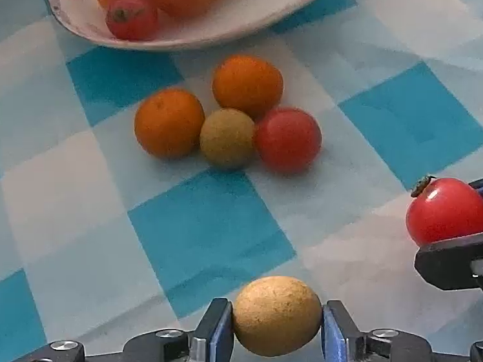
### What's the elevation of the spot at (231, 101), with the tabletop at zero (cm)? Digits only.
1.7

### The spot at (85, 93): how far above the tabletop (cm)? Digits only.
0.0

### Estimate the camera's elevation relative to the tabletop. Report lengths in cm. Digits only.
18.8

